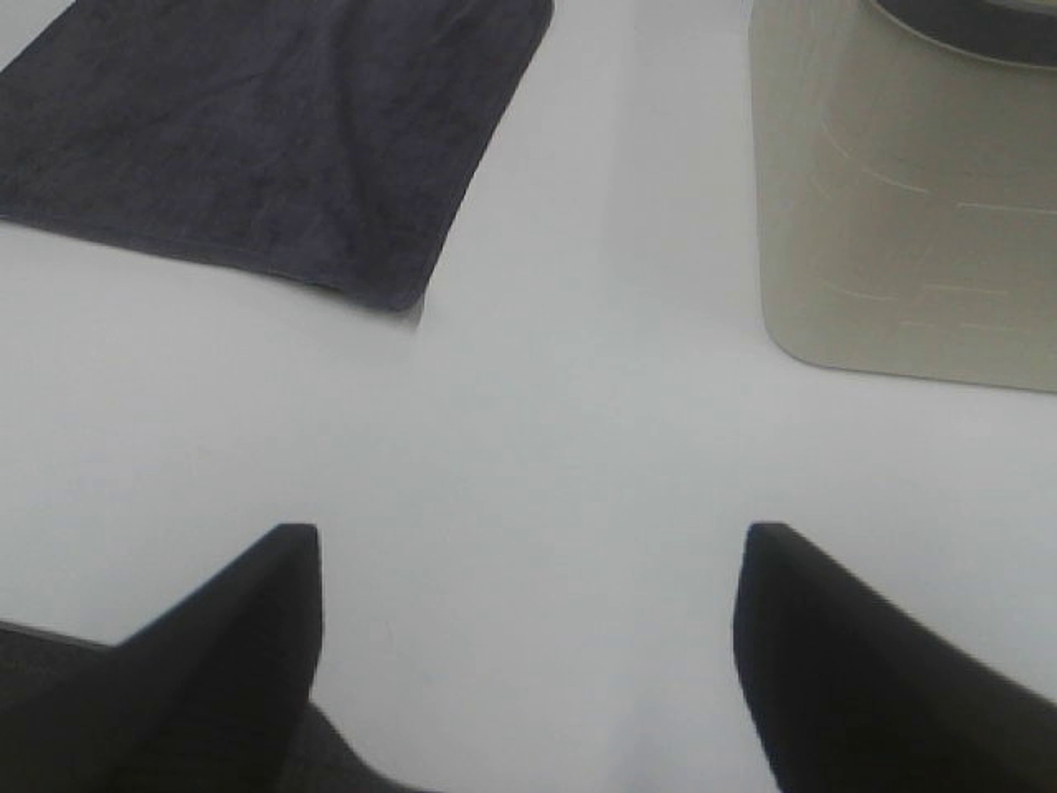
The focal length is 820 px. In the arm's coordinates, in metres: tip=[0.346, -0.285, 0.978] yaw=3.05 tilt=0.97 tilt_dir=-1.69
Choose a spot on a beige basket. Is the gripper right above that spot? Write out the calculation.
Beige basket: pixel (900, 232)
Spot straight below the gripper: below the picture
Gap right in the picture: about 0.155 m
Gap up in the picture: about 0.185 m
Picture right, in the arm's axes = (cos(yaw), sin(yaw)) = (cos(3.05), sin(3.05)) = (-0.996, 0.091)
Picture up, in the arm's axes = (-sin(yaw), cos(yaw)) = (-0.091, -0.996)
Move = gap right * picture right + gap up * picture up = 0.155 * (-0.996, 0.091) + 0.185 * (-0.091, -0.996) = (-0.171, -0.170) m
New position = tip + move = (0.346, -0.285) + (-0.171, -0.170) = (0.175, -0.455) m
Distance to move = sqrt((-0.171)^2 + (-0.170)^2) = 0.241 m
Lined up (within 0.02 m)? 0.241 >= 0.02, so no
